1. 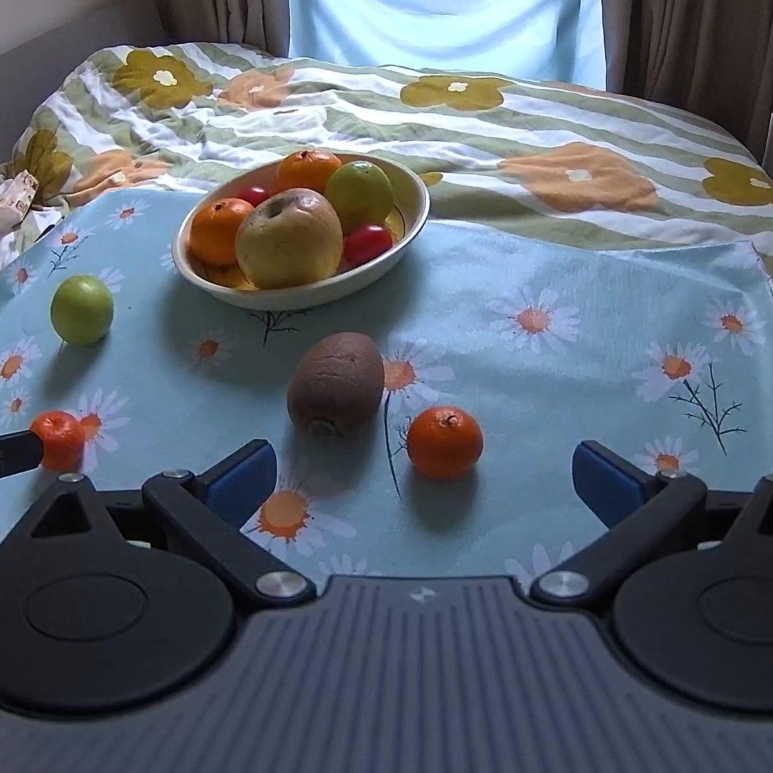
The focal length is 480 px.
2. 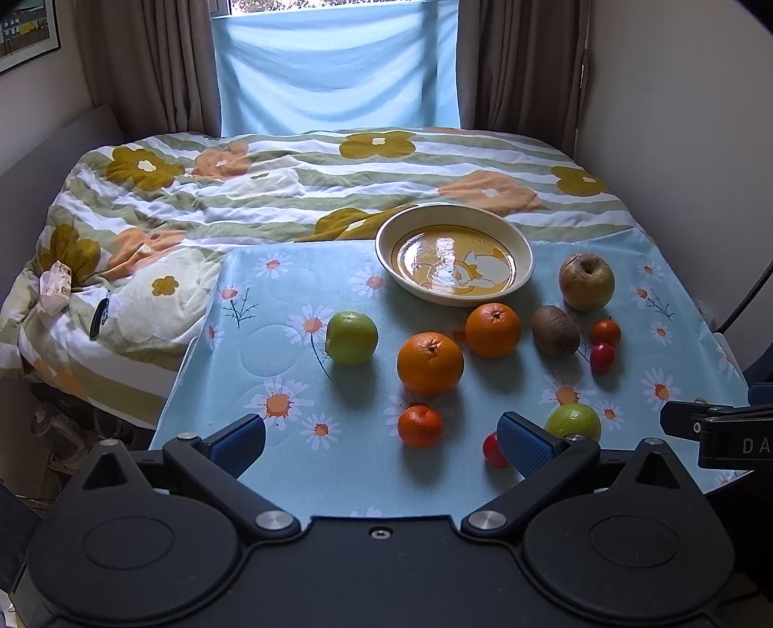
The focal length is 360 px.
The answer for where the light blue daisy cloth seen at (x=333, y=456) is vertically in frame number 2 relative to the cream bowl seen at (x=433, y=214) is down.
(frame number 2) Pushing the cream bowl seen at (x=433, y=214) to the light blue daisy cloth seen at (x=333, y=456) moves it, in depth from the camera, closer
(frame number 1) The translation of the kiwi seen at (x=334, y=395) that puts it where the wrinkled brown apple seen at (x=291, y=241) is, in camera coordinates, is 36 millimetres to the left, 86 millimetres up and 48 millimetres forward.
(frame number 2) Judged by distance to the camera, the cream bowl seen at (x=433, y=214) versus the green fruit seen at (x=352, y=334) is farther.
